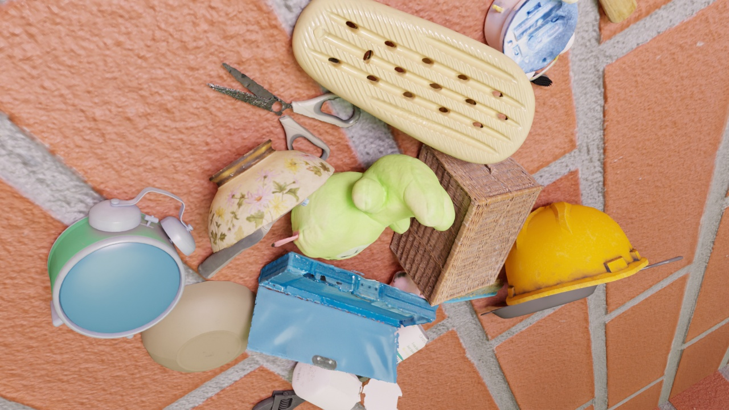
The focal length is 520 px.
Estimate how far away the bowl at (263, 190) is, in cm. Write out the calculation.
Edge pixels: (211, 248), (334, 168)
Actual size ≈ 14.5 cm
Size in pixels = √((334 - 211)² + (248 - 168)²) = 147 px
Depth = focal length × actual size / size in pixels = 520 × 14.5 / 147 = 51.3 cm
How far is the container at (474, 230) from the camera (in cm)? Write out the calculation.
Edge pixels: (482, 164), (438, 304)
Actual size ≈ 19.0 cm
Size in pixels = √((482 - 438)² + (304 - 164)²) = 147 px
Depth = focal length × actual size / size in pixels = 520 × 19.0 / 147 = 67.2 cm
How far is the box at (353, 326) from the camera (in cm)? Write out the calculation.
Edge pixels: (259, 276), (434, 320)
Actual size ≈ 23.1 cm
Size in pixels = √((434 - 259)² + (320 - 276)²) = 180 px
Depth = focal length × actual size / size in pixels = 520 × 23.1 / 180 = 66.7 cm
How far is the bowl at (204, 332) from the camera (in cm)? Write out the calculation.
Edge pixels: (141, 333), (248, 333)
Actual size ≈ 13.9 cm
Size in pixels = 248 - 141 = 107 px
Depth = focal length × actual size / size in pixels = 520 × 13.9 / 107 = 67.6 cm
